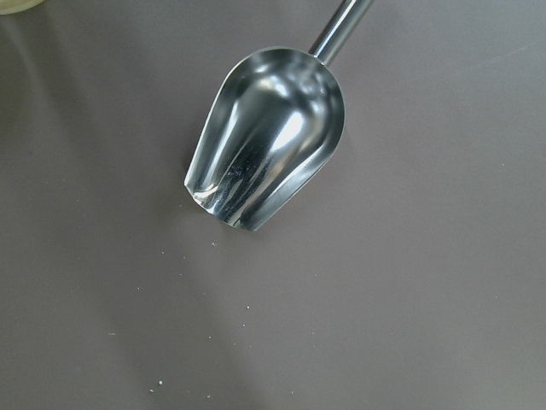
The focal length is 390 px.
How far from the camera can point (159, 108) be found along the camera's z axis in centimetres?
32.7

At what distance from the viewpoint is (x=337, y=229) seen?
0.339m

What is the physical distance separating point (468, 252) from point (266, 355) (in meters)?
0.198

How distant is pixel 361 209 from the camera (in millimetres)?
338

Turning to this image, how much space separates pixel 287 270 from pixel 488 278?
177mm

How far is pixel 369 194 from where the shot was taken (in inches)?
13.27

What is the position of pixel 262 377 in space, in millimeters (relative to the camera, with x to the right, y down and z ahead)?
(-10, 153, 348)

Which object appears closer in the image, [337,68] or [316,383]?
[337,68]

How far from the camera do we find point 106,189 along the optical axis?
1.088 ft

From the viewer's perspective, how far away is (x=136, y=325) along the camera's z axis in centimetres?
34.2

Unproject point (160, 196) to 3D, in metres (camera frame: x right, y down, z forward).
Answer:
(-0.096, -0.006, 0.334)

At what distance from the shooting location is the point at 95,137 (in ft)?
1.076

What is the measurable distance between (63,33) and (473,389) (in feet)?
1.530

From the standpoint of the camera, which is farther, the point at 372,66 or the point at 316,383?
the point at 316,383

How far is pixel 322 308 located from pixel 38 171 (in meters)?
0.267

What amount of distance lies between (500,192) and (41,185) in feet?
1.280

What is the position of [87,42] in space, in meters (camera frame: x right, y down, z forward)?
(-0.152, -0.132, 0.321)

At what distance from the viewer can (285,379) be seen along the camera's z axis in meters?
0.349

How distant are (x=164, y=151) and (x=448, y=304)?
279 mm

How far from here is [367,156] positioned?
334 millimetres
